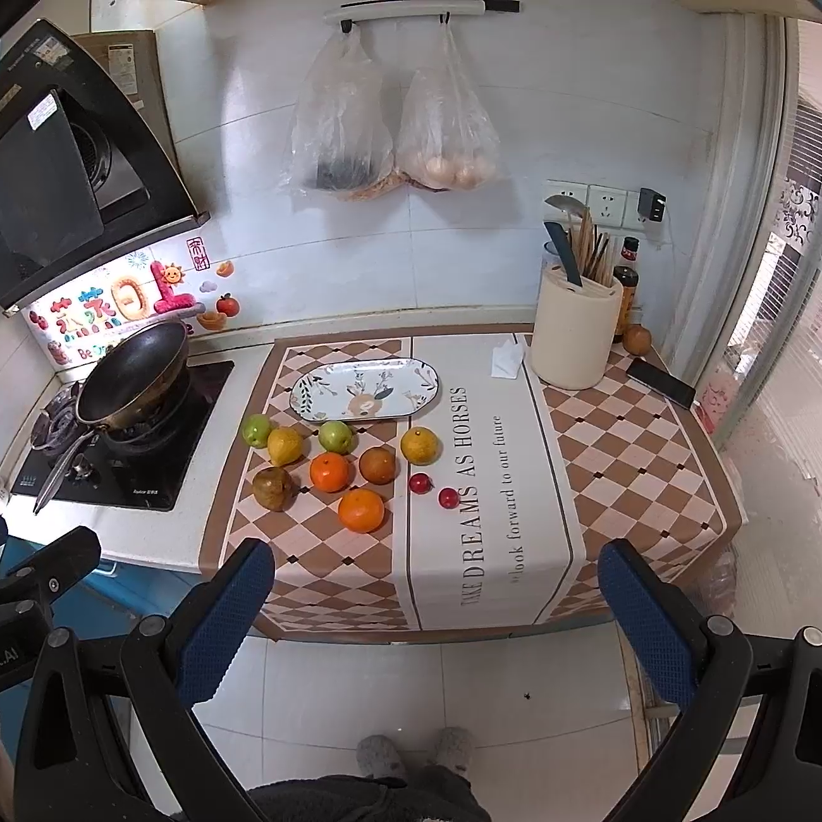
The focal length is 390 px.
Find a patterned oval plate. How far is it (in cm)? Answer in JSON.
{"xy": [373, 389], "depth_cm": 72.0}
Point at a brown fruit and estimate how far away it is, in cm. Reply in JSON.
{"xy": [271, 486], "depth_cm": 52.5}
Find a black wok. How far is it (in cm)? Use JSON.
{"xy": [138, 372], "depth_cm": 69.9}
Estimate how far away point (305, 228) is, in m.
0.672
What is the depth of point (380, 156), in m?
0.523
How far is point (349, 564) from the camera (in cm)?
50.3
